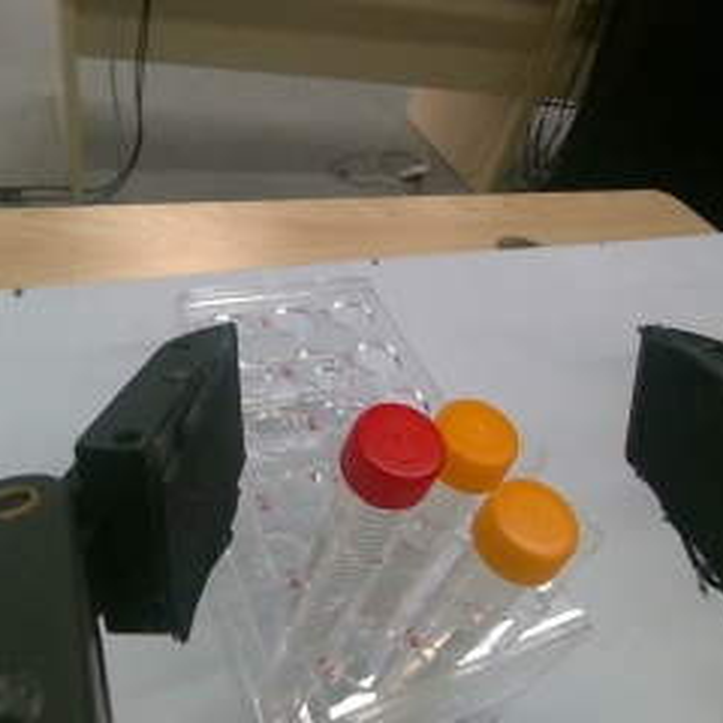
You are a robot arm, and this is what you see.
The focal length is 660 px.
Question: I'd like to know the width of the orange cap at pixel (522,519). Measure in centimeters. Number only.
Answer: 2.0

